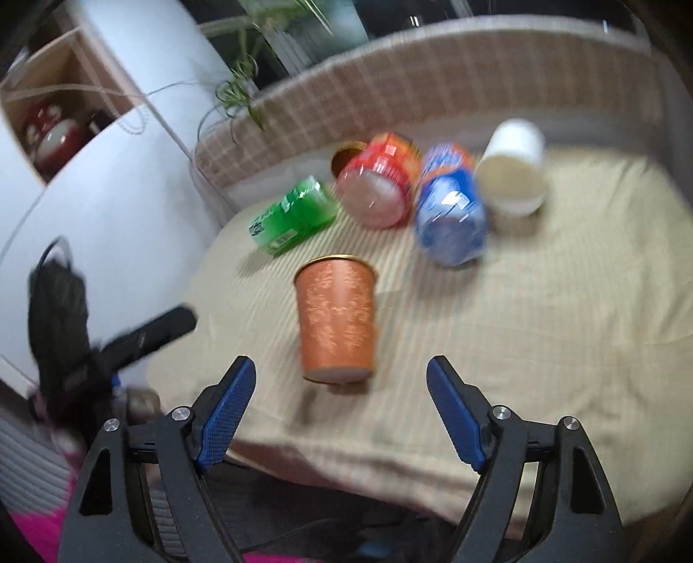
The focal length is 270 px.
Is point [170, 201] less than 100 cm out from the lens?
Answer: Yes.
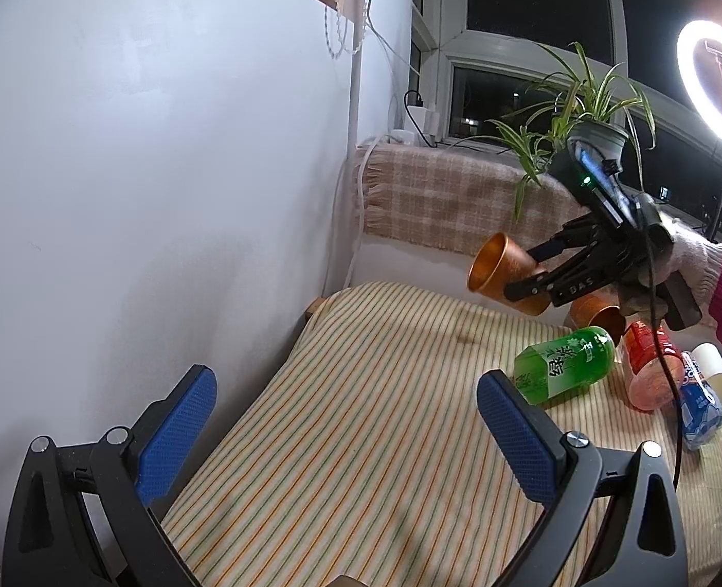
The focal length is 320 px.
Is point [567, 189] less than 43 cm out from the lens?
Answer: Yes.
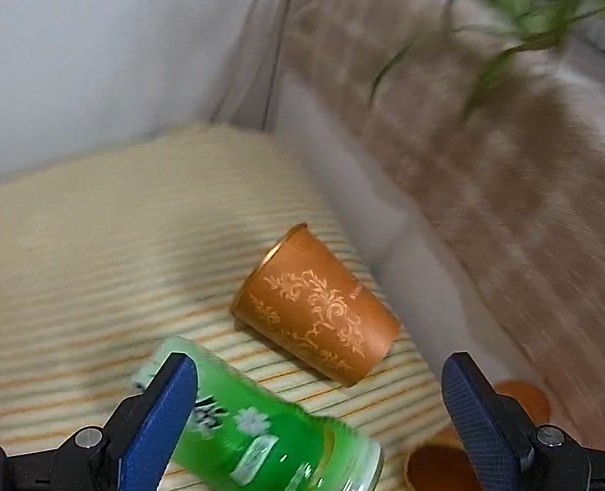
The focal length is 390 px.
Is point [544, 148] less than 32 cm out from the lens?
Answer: Yes.
